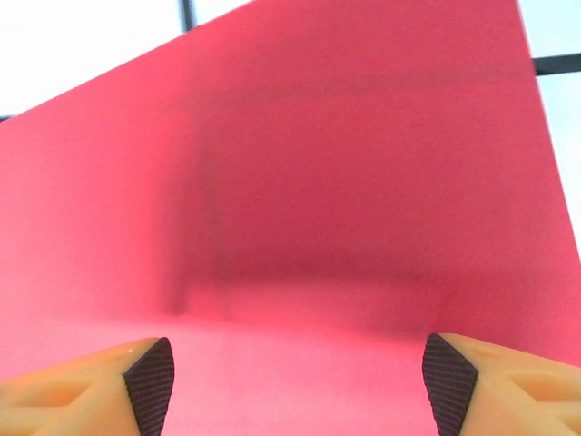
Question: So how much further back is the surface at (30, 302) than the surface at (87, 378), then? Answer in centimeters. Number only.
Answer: 4.5

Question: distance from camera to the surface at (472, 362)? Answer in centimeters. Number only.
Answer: 7.1

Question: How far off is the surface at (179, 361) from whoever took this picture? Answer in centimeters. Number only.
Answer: 11.3

